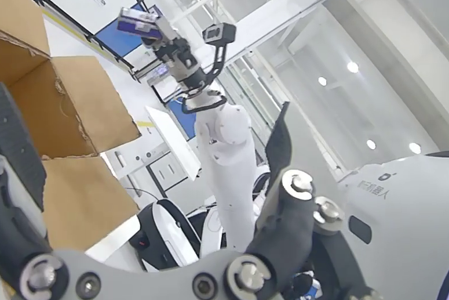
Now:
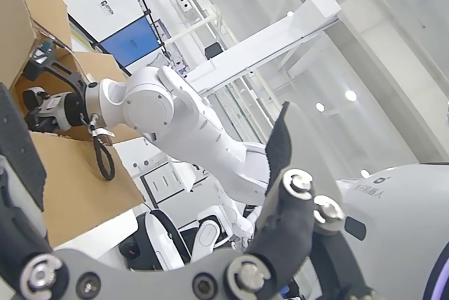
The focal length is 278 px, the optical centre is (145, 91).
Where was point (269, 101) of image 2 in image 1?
[270, 79]
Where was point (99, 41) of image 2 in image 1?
[94, 33]
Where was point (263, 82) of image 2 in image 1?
[263, 60]
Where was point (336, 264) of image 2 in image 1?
on the gripper
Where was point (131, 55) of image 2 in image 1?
[128, 45]
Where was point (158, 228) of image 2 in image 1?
[166, 218]
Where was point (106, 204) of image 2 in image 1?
[87, 229]
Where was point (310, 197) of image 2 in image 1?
on the gripper
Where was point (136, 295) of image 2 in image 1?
on the gripper
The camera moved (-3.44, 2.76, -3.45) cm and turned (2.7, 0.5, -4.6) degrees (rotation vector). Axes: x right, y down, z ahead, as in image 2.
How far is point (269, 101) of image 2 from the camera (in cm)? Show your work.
Match in image 1: (270, 79)
Lens distortion: small
With the camera's turn undone = (270, 79) rotated by (-2.7, -0.5, 4.6) degrees = (267, 102)
Shift in x = 267 - 269 = -2 px, too small to triangulate
Estimated depth ≈ 714.5 cm
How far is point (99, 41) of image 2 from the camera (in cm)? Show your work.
Match in image 1: (94, 33)
Lens distortion: small
With the camera's turn undone = (94, 33) rotated by (-2.7, -0.5, 4.6) degrees = (96, 42)
Shift in x = 96 - 99 = -3 px, too small to triangulate
Estimated depth ≈ 477.9 cm
